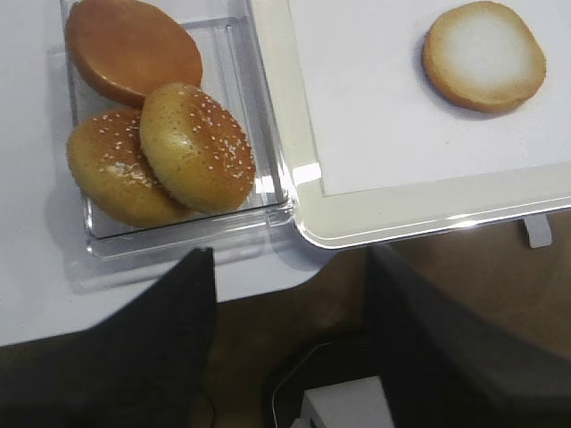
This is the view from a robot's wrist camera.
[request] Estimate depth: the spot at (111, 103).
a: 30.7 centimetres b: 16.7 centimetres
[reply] a
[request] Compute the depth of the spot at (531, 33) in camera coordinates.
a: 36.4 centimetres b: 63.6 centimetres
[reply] a
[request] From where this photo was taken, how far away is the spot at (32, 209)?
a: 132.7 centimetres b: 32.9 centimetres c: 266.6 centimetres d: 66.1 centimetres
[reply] b
